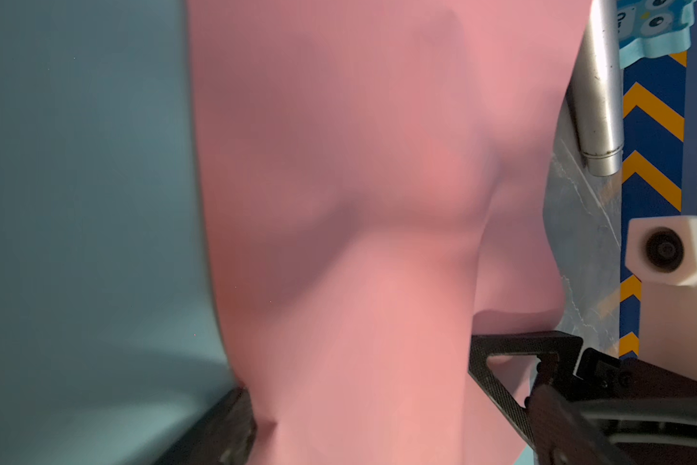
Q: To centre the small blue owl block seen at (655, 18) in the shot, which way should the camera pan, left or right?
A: Right.
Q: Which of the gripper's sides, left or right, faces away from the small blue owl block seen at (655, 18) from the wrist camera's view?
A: Left.
